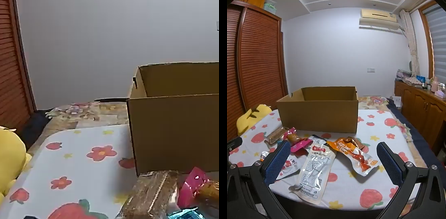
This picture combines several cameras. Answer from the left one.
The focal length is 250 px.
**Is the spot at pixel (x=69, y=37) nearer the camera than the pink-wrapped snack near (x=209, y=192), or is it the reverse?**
The pink-wrapped snack near (x=209, y=192)

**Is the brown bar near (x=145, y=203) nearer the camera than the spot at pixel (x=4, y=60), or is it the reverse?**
The brown bar near (x=145, y=203)

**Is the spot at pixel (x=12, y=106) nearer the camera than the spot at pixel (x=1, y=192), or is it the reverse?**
The spot at pixel (x=1, y=192)

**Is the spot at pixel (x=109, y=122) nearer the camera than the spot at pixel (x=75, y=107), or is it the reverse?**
The spot at pixel (x=109, y=122)

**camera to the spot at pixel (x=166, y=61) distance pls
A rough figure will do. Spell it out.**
Eighty-seven inches

